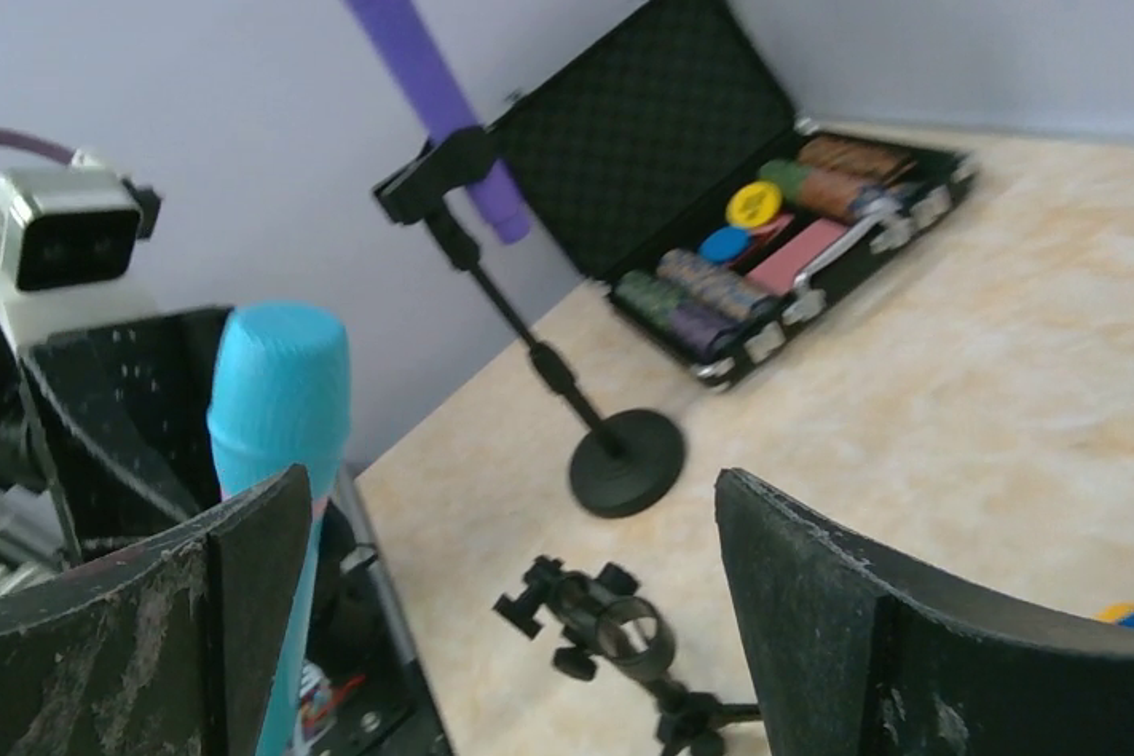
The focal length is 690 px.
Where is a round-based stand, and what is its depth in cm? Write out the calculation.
Location: (618, 482)
Opposite edges: (583, 507), (670, 420)
Apparent size = √((670 − 583)² + (507 − 420)²) = 123 px
Physical size ≈ 10.5 cm
Distance = focal length × physical size ÷ apparent size = 690 × 10.5 ÷ 123 = 58.9 cm
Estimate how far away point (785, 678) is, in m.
0.109
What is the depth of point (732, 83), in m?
0.746
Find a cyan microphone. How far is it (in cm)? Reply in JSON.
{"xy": [279, 413], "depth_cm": 20.8}
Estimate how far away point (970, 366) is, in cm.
48.4
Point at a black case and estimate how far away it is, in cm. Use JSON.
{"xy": [651, 128], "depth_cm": 74.4}
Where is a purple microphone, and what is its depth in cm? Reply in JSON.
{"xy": [415, 64], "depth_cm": 40.9}
